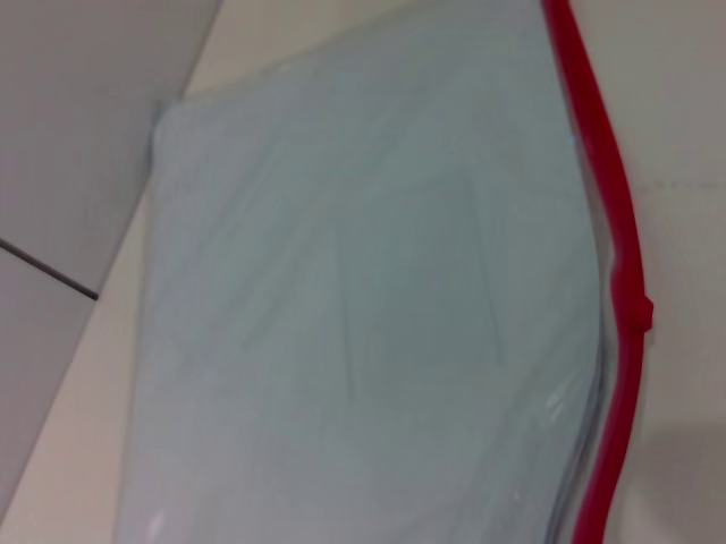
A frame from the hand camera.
The camera sees the point at x=231, y=246 at a depth of thirty-three centimetres.
From the lens, the point at x=406, y=129 is about thirty-two centimetres away.
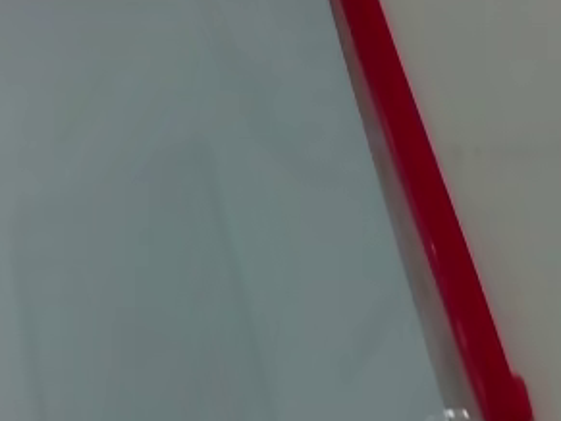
The camera sees the point at x=454, y=223 at a depth of thirty centimetres.
From the lens, the point at x=504, y=365 is about twenty-eight centimetres away.
